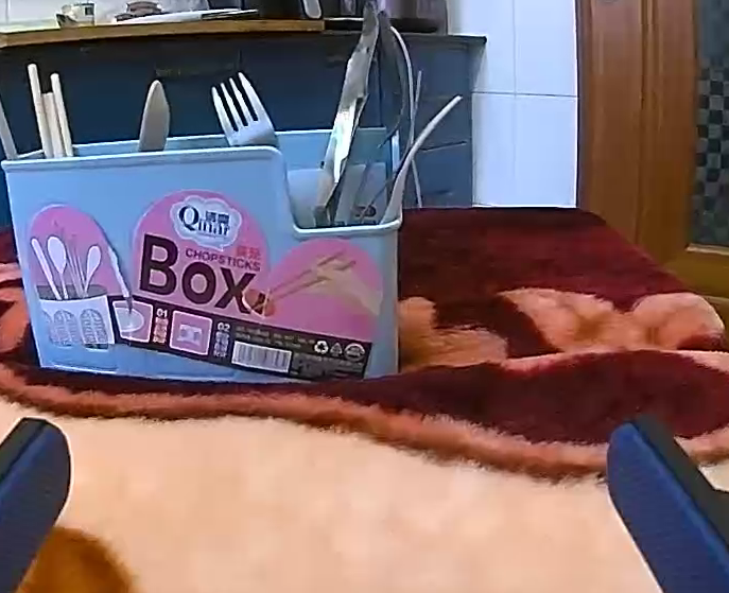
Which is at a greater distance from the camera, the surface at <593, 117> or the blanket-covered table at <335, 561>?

The surface at <593, 117>.

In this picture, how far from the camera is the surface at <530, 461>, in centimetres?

~22 centimetres.

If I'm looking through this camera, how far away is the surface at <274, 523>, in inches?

~8 inches.

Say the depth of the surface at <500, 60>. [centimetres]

~155 centimetres.

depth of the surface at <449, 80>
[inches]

~59 inches.

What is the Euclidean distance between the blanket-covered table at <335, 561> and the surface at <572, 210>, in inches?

~18 inches.

